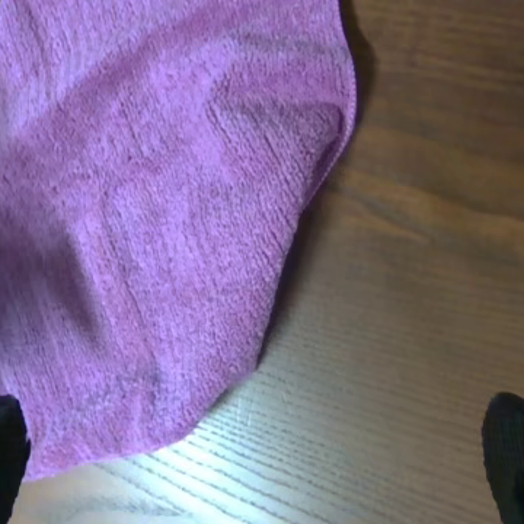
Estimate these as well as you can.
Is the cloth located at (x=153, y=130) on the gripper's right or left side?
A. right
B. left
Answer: B
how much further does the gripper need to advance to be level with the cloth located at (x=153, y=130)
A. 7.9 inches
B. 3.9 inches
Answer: A
